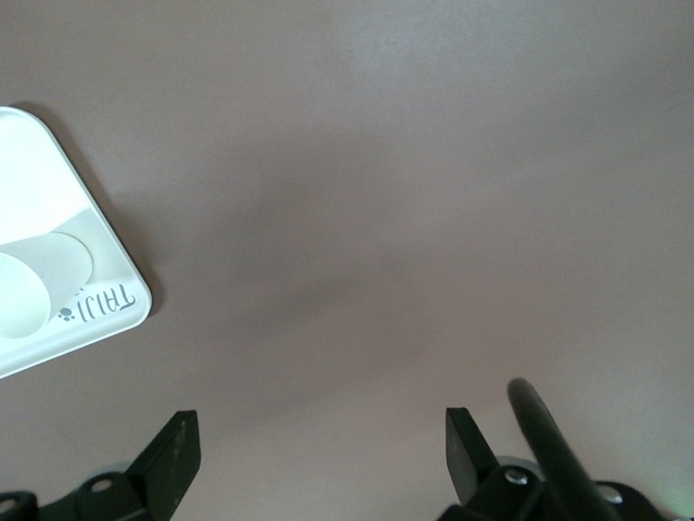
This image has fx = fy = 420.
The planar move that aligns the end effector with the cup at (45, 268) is 9.0 in to the left and 1.4 in up.
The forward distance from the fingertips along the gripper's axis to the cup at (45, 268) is 6.8 in.
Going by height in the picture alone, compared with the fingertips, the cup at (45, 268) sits higher.
